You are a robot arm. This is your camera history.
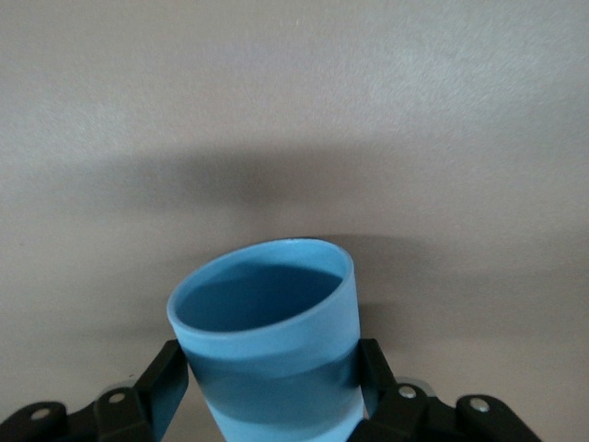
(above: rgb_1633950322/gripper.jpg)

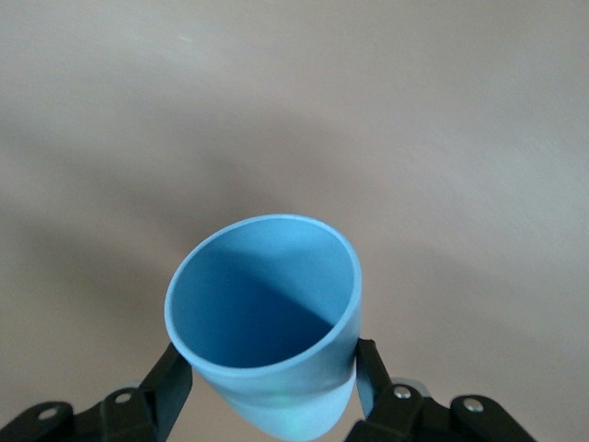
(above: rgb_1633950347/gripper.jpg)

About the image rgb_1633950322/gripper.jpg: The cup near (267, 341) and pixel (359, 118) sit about ten centimetres from each other.
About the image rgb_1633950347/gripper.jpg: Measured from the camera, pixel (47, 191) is thirty-seven centimetres away.
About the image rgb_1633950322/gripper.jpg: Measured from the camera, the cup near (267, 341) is twelve centimetres away.
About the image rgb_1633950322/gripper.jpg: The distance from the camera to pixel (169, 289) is nineteen centimetres.
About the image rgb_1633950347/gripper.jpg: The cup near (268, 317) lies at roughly nineteen centimetres from the camera.
